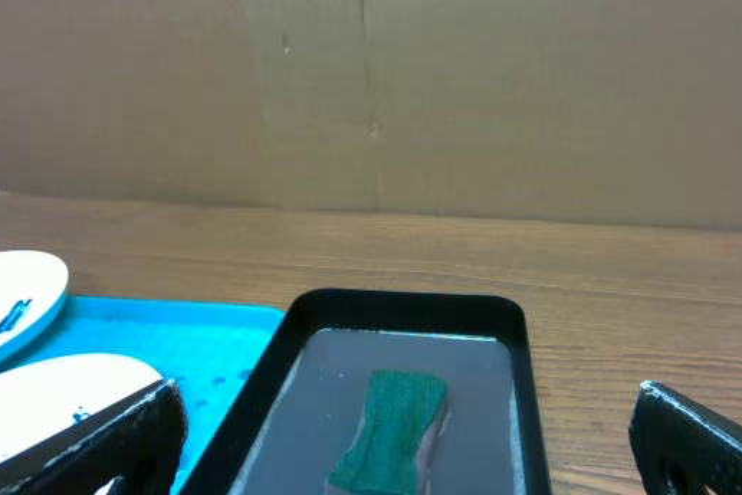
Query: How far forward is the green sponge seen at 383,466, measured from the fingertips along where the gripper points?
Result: 113 millimetres
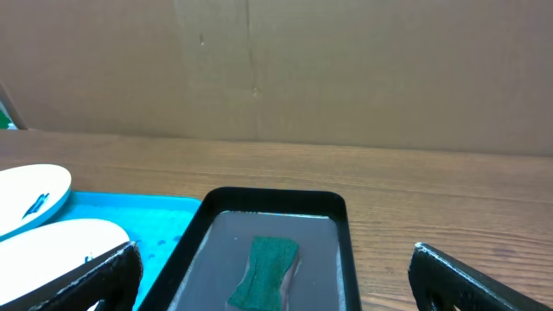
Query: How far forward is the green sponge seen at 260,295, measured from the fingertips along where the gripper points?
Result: 112 millimetres
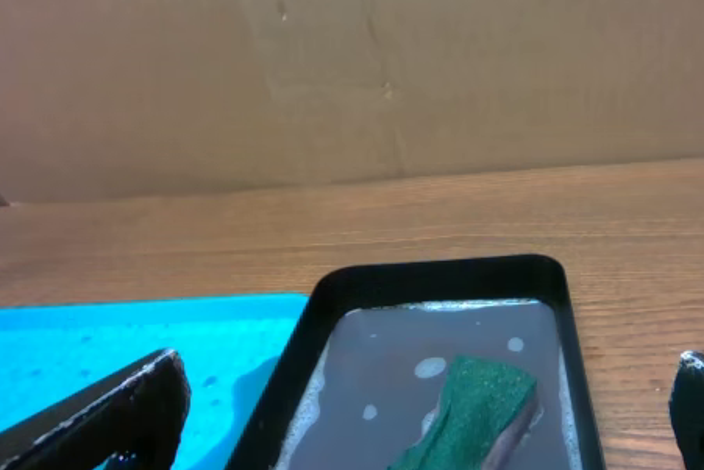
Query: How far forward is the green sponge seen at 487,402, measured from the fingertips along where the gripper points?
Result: 149 millimetres
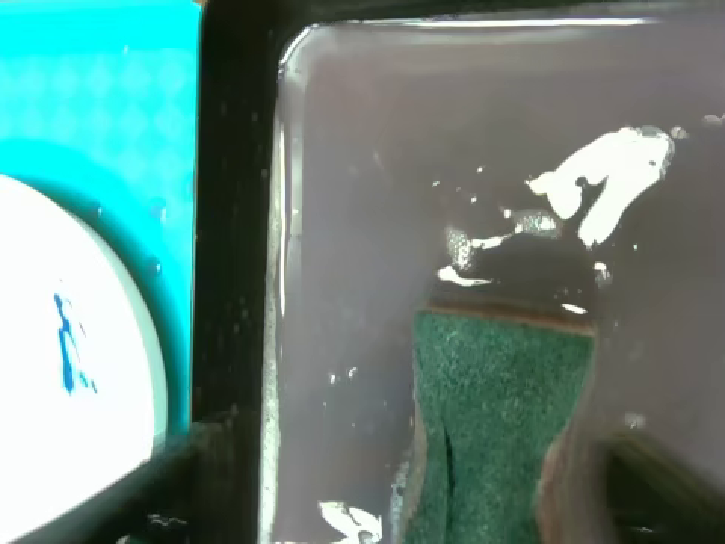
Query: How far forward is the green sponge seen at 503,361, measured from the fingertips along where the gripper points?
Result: 48 millimetres
